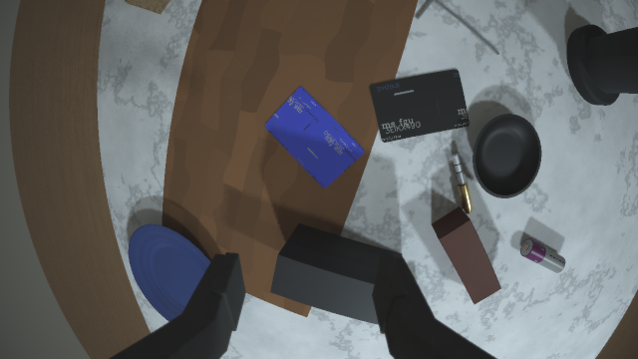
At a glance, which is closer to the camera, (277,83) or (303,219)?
(277,83)

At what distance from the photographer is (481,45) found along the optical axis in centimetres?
19.3

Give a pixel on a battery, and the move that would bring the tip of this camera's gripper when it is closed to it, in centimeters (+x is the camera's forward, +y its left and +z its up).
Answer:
(542,255), offset (11.4, -24.6, -4.6)

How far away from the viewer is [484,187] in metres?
0.209

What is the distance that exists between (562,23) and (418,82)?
0.646ft

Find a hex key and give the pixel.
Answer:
[431, 1]

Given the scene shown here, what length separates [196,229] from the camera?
303 mm

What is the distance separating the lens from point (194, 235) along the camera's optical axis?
30.6 centimetres

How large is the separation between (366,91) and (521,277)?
0.923 feet

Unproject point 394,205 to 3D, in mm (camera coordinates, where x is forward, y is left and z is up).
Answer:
(248, -73, -25)

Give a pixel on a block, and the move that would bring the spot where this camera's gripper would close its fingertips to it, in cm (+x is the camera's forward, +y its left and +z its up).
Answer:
(329, 272), offset (11.1, -1.2, -3.9)

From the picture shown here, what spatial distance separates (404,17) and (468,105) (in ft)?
0.327

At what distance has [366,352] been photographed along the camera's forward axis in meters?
0.304

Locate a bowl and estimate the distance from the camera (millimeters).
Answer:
(506, 156), 210 millimeters

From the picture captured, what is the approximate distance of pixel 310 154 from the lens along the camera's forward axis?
0.822 feet

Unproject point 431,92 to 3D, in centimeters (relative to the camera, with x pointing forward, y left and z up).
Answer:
(21.5, -10.1, 7.8)

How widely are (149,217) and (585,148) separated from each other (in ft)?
1.839

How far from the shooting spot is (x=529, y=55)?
18.3 cm

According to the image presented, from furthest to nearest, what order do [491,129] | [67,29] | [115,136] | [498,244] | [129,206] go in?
[67,29] > [129,206] > [115,136] > [498,244] > [491,129]

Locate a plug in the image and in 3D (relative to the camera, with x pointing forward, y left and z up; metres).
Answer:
[463,185], at (0.220, -0.133, -0.006)

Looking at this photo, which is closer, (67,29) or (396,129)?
(396,129)

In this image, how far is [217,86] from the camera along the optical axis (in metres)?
0.252

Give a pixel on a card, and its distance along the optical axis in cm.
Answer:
(314, 138), 24.6 cm
